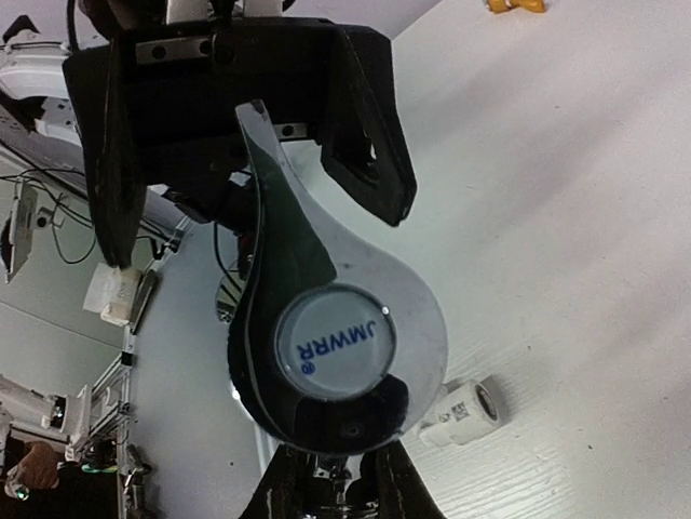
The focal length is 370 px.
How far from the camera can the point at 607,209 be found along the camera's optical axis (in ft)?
0.739

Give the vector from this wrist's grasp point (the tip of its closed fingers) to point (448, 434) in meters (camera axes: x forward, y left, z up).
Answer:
(0.121, -0.069, -0.061)

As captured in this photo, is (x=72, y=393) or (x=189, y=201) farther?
(x=72, y=393)

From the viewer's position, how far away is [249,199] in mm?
507

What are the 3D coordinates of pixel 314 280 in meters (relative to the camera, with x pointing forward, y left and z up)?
(0.073, 0.005, -0.004)

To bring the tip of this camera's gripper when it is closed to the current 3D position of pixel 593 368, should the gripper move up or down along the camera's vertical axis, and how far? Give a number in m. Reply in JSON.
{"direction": "down", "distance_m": 0.019}

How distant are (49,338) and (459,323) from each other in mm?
1918

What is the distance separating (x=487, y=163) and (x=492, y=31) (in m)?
0.217

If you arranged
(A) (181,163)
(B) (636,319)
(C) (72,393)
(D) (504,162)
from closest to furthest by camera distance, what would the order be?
1. (A) (181,163)
2. (B) (636,319)
3. (D) (504,162)
4. (C) (72,393)

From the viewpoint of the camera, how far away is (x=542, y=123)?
29.1 centimetres

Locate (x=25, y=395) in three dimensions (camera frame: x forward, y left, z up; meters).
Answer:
(0.669, 0.794, -0.343)

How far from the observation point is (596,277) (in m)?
0.216

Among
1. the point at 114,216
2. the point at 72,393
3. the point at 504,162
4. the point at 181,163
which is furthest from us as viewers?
the point at 72,393

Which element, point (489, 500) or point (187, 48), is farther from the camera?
point (489, 500)

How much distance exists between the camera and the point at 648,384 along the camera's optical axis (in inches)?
6.50

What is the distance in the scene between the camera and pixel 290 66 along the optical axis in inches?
5.34

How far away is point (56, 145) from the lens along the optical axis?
0.521 m

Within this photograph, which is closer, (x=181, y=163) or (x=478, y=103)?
(x=181, y=163)

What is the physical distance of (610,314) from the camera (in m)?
0.200

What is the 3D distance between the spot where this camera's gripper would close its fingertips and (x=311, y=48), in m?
0.141

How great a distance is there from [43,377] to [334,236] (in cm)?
240.2

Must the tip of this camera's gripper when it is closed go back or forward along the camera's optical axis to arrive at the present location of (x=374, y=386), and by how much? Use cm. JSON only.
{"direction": "back", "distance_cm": 2.5}

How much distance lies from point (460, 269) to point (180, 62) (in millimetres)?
254

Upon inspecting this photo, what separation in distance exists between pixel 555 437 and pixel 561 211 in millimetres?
167

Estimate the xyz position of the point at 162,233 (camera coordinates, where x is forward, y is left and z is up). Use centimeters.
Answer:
(71.9, 36.6, 5.6)

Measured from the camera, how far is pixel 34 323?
4.340ft

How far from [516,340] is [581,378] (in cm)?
5.7
